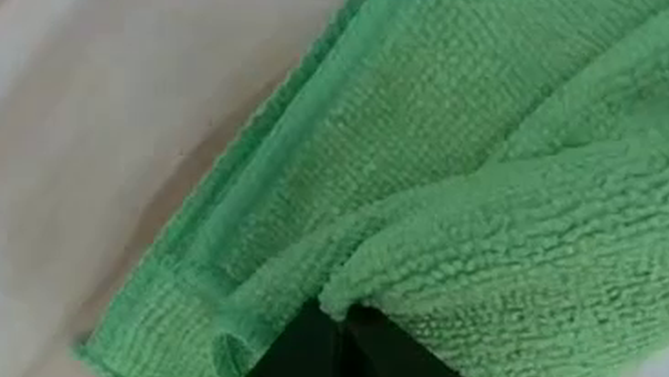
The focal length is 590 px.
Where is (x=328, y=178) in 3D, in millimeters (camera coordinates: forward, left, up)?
(111, 2, 2)

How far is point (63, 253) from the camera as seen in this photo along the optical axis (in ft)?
0.352

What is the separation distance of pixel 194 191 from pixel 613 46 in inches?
3.17

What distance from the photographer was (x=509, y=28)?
0.373 feet

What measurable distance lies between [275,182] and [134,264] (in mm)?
31

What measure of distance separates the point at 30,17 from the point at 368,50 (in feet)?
0.200

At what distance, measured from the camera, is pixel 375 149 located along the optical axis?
0.112m

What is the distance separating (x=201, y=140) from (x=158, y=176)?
0.035 ft

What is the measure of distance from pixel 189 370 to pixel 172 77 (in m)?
0.055

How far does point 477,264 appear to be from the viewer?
10.0cm

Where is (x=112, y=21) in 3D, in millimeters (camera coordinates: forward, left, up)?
(105, 40, 30)

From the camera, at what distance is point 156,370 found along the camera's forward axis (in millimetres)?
110

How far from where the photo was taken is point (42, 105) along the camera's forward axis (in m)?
0.104

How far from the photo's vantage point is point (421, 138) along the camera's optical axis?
113mm

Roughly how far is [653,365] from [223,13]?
0.114m

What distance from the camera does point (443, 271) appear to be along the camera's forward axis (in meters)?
0.100

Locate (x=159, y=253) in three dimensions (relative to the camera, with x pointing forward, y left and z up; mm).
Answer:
(108, 33, -12)

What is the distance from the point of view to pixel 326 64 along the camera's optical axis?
0.109 m
